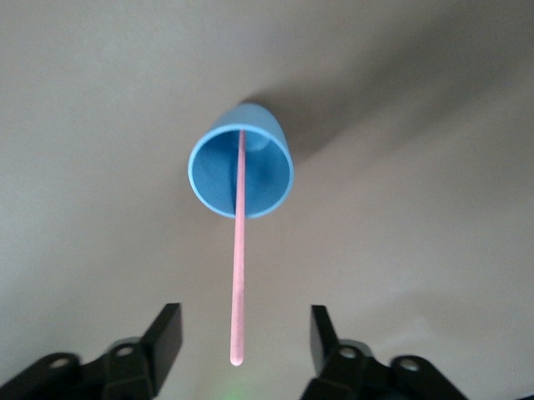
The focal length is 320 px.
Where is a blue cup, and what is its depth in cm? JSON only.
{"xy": [212, 170], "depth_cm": 28.2}
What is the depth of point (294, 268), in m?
0.426
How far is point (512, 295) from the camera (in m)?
0.456
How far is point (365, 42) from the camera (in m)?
0.282
